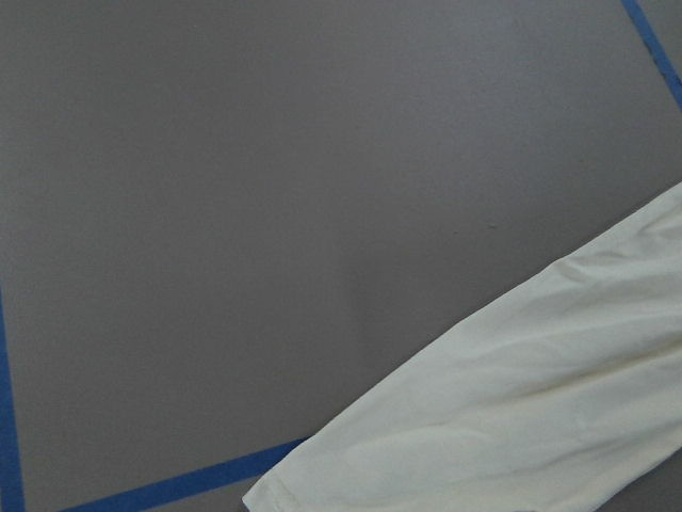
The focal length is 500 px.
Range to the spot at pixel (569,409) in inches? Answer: It's about 9.5 inches away.
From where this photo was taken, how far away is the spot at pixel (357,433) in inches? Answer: Around 9.2 inches.
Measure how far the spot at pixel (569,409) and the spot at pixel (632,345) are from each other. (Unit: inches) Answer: It comes to 1.9 inches.
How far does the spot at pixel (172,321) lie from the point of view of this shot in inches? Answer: About 9.7 inches from the camera.
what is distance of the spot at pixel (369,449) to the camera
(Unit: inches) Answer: I'd say 9.1 inches.
